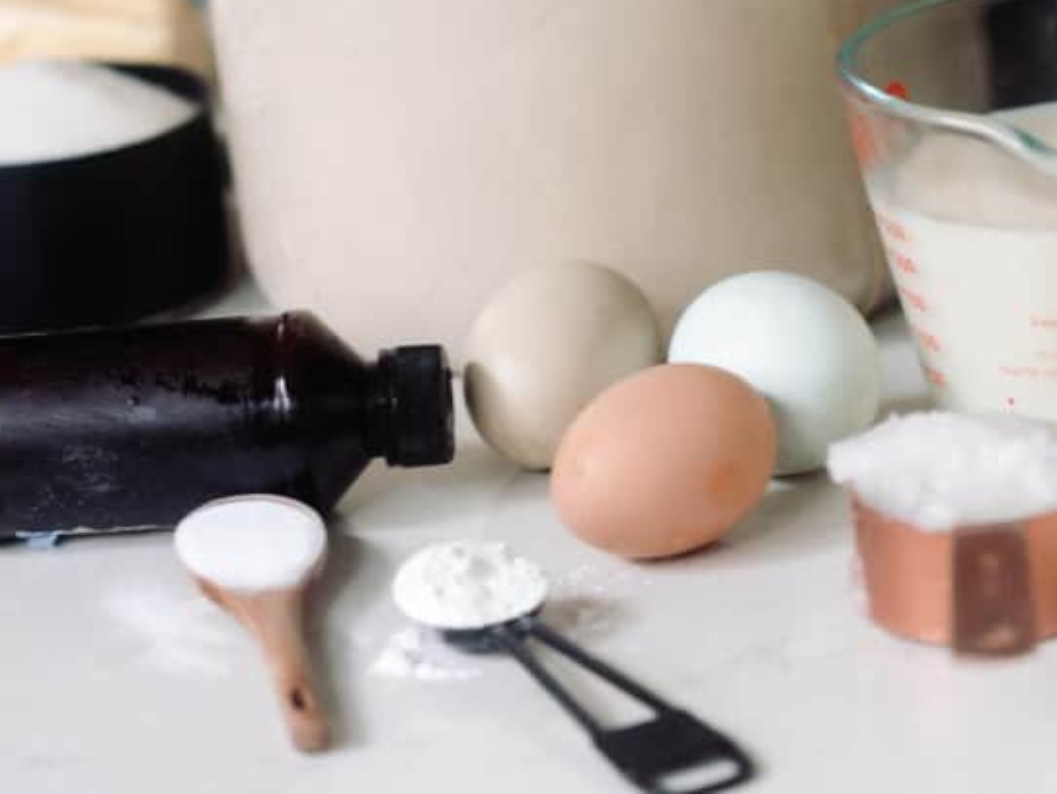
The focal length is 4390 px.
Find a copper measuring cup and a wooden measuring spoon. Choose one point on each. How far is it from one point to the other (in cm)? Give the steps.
Copper measuring cup: at (993, 574), depth ≈ 103.1 cm
Wooden measuring spoon: at (264, 590), depth ≈ 106.5 cm
Offset in the image plane ≈ 17.6 cm
Depth offset = 106.5 - 103.1 = 3.4 cm
Straight-line distance = sqrt(offset in the image plane^2 + depth offset^2) = sqrt(17.6^2 + 3.4^2) = 17.9 cm
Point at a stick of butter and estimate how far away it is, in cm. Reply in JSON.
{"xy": [77, 24], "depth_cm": 138.2}
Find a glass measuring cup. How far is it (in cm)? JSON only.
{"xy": [1015, 198], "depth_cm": 112.3}
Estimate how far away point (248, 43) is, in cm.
122.0
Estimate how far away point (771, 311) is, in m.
1.128
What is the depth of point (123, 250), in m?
1.255
